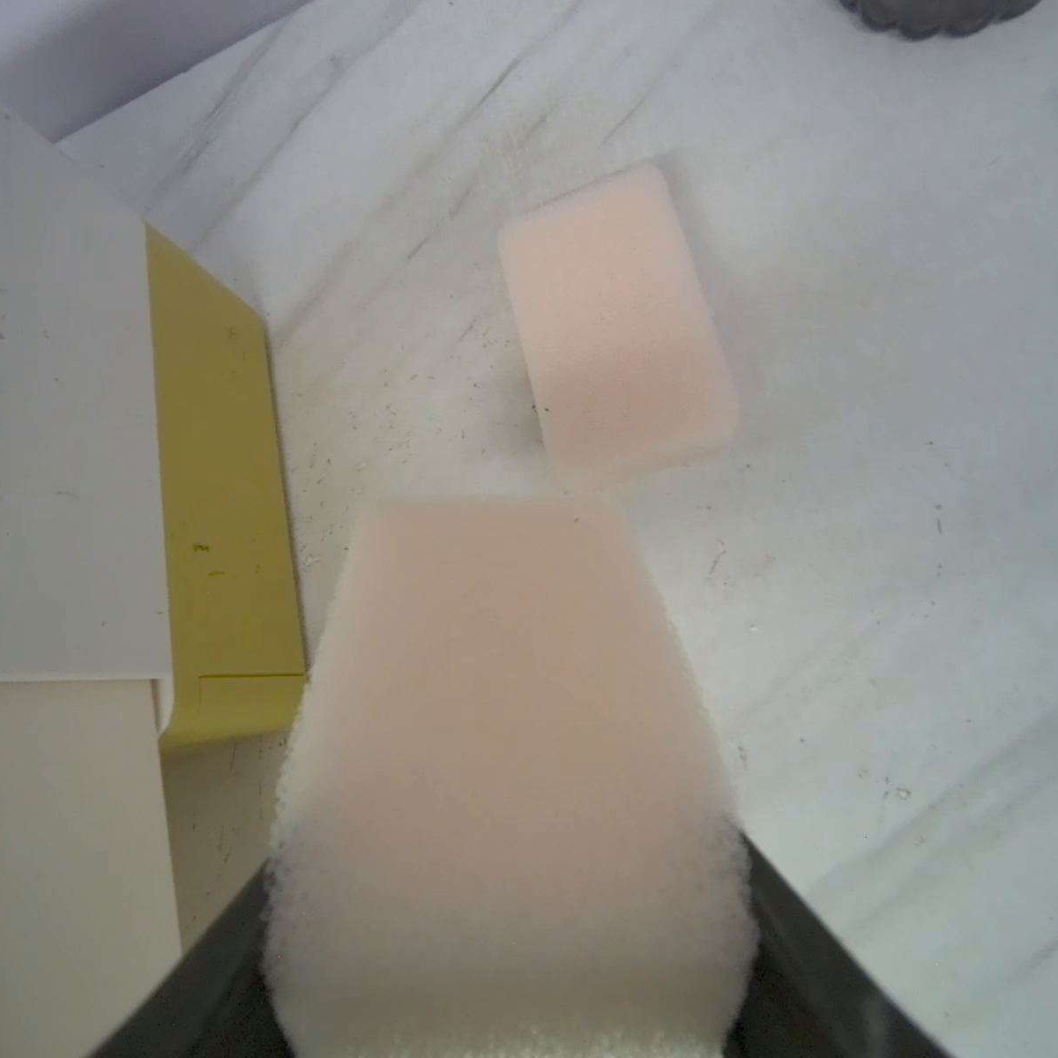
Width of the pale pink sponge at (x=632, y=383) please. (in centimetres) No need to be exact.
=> 7
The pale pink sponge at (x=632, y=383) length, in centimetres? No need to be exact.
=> 11
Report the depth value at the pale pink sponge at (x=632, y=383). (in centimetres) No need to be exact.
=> 22
